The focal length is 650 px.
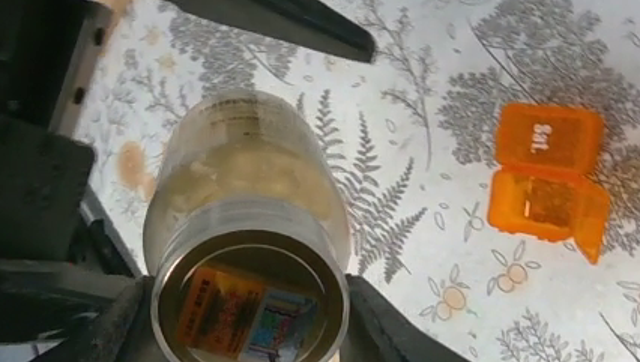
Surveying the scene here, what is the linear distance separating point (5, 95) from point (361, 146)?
235mm

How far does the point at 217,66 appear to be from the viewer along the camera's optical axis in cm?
45.8

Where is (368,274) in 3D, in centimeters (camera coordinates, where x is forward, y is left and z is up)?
(38.1, -2.8, -5.4)

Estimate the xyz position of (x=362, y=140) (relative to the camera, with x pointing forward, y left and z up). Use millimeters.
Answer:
(383, -24, 23)

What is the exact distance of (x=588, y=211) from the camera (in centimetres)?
28.2

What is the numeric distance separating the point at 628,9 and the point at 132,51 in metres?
0.365

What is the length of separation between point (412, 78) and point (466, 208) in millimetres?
76

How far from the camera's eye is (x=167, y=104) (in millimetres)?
494

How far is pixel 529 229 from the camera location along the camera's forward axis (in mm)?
303

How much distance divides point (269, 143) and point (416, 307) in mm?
231

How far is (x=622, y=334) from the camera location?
29.8 centimetres

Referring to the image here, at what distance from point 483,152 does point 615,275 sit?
0.084 metres

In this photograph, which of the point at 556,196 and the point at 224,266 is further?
the point at 556,196

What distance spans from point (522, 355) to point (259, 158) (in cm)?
22.9

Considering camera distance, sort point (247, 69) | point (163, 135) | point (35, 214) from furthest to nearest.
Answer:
point (163, 135) > point (247, 69) > point (35, 214)

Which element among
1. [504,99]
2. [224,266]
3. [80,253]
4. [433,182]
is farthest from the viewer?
[80,253]

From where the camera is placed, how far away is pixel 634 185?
0.295 m

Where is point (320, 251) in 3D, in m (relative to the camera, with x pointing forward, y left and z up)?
(0.126, 0.000, -0.014)

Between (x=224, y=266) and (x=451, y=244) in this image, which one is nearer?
(x=224, y=266)

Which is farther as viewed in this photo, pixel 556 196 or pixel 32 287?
pixel 556 196

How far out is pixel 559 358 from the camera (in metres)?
0.315

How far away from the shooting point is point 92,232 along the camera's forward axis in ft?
1.839

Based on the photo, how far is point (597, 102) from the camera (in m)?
0.304
